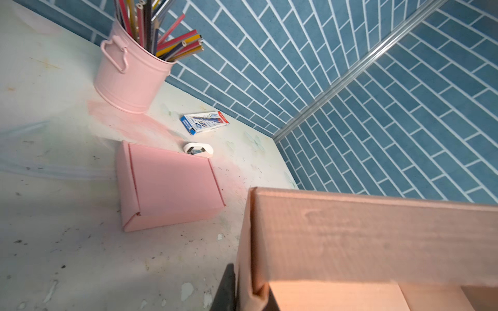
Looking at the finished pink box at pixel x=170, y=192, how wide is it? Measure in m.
0.152

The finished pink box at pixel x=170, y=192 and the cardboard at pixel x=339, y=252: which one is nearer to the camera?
cardboard

